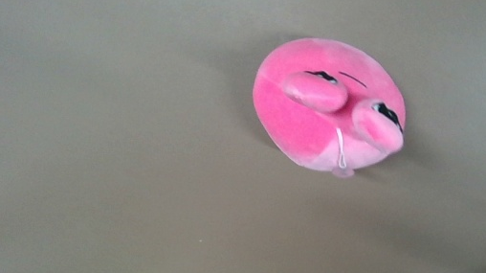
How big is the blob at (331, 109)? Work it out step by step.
True size ~ 16.7 cm
Endpoints: (292, 41), (364, 166)
Apparent size = sqrt((364 - 292)**2 + (166 - 41)**2) = 144 px
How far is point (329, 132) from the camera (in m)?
0.38
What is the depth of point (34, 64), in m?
0.53
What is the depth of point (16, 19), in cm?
51.2
